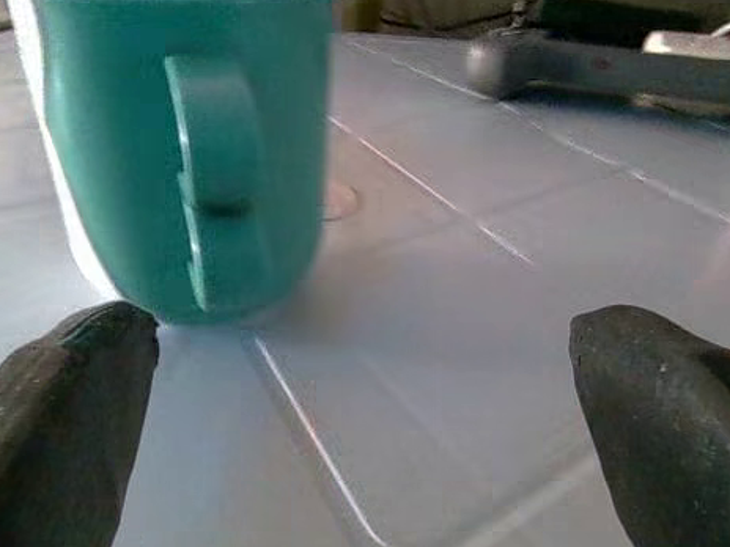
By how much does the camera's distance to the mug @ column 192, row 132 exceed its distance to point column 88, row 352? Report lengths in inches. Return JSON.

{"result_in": 1.8}

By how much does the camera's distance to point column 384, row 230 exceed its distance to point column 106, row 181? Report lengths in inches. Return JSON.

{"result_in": 4.1}

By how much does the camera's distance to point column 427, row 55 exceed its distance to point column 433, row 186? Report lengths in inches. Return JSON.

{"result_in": 9.4}

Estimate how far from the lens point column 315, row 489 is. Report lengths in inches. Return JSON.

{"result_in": 5.4}

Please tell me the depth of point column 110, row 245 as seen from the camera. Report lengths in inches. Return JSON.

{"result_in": 6.0}

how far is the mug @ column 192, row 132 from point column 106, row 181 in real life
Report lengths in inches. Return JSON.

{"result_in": 1.3}

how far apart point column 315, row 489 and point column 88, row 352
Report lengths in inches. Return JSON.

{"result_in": 3.0}

